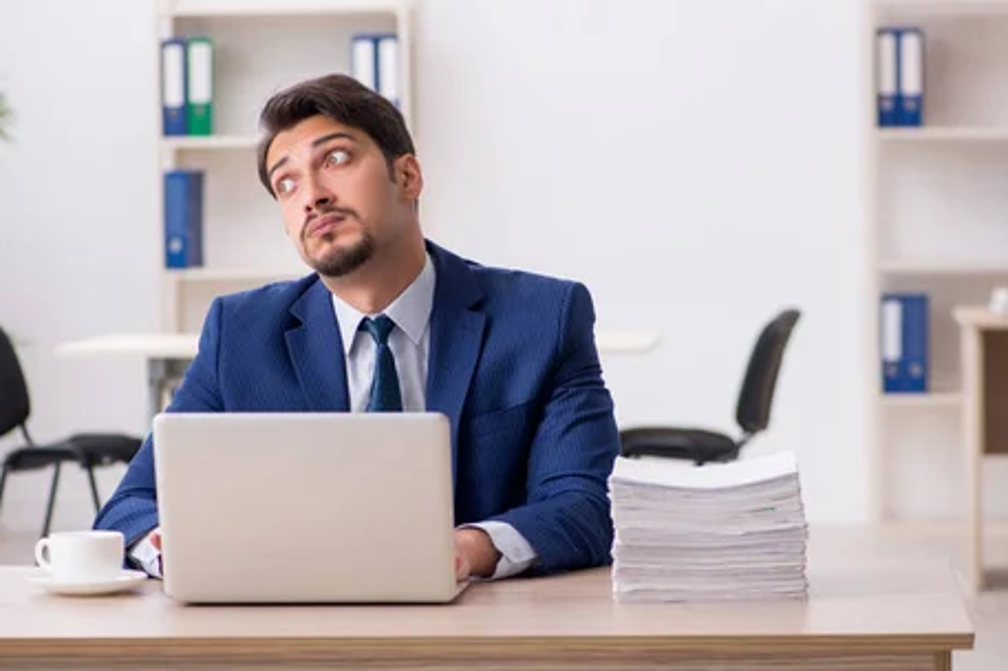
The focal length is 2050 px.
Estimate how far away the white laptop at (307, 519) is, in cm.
208.2
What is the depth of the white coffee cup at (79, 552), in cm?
225.8
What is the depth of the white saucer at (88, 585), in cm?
223.4
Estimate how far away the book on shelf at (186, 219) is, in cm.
666.4
